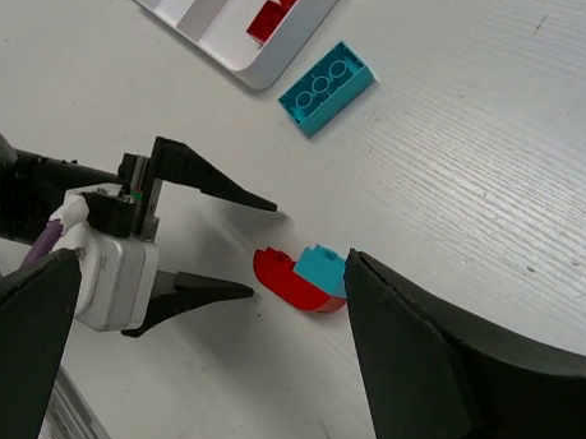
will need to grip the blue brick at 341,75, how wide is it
3.6 cm.

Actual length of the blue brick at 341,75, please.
6.4 cm.

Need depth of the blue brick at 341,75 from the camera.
35.6 cm.

